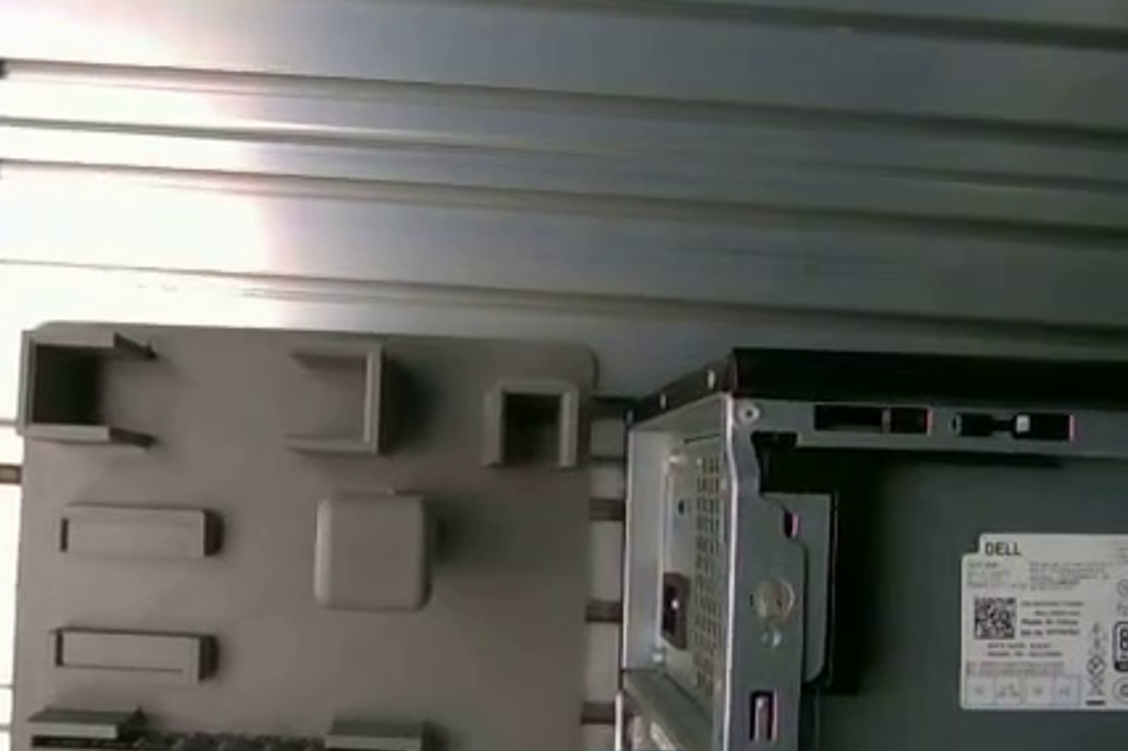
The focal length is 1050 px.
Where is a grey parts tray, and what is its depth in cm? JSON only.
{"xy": [299, 696], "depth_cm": 40.0}
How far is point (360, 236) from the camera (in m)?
0.41
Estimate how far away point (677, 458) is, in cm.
37.1
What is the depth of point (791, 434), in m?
0.24
